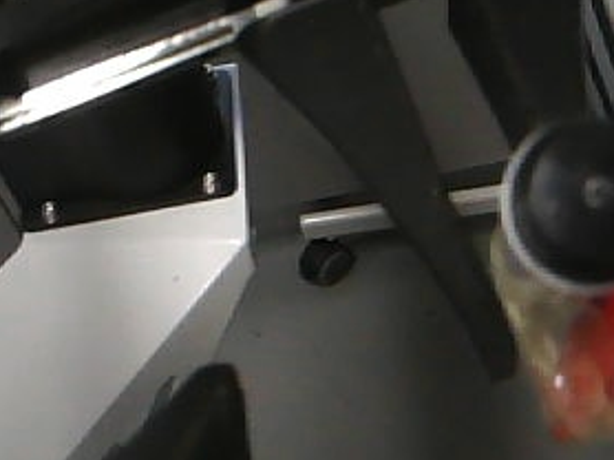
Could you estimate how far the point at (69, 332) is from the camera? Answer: It's 49.8 cm away.
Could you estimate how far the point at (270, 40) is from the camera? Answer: It's 17.1 cm away.
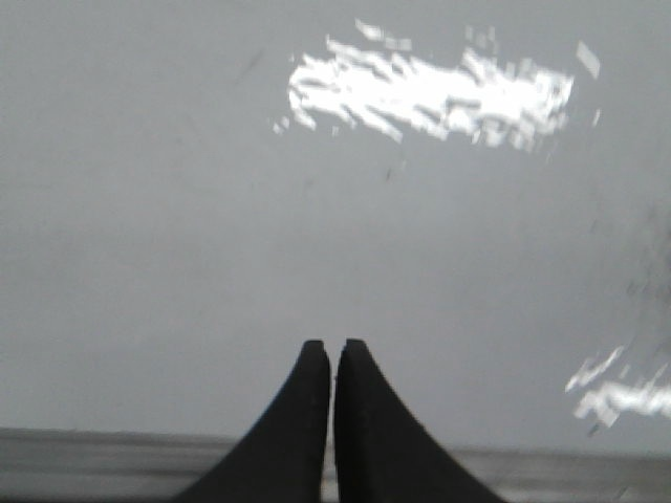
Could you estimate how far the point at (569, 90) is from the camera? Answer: It's 22.8 cm away.
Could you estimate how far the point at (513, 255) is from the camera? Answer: It's 21.1 cm away.
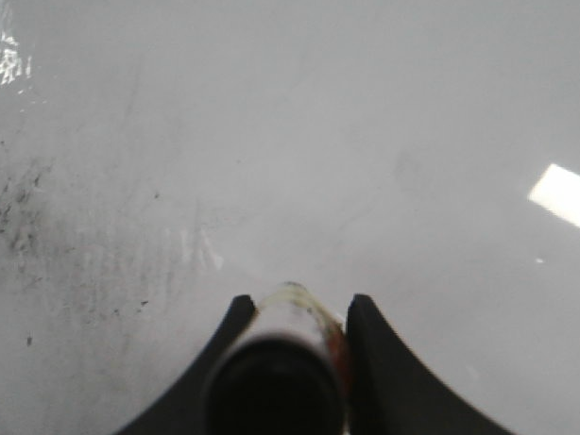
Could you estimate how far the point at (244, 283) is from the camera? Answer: It's 19.4 cm away.
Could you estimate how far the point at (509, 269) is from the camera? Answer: It's 16.6 cm away.
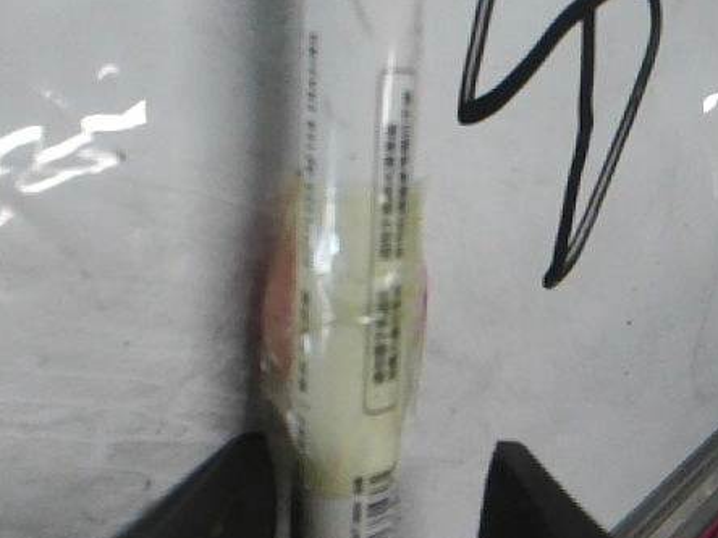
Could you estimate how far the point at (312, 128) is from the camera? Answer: It's 10.4 cm away.
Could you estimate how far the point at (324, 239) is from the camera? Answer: It's 10.4 cm away.
